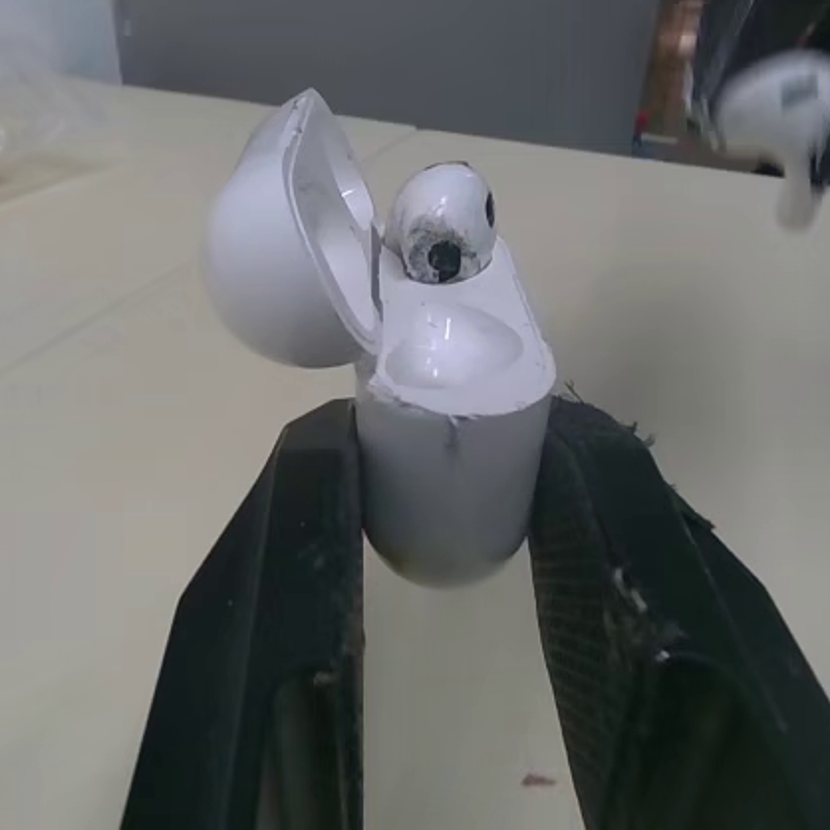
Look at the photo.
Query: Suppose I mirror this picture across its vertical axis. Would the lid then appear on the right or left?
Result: right
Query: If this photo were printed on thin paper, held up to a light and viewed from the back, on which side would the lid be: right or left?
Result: right
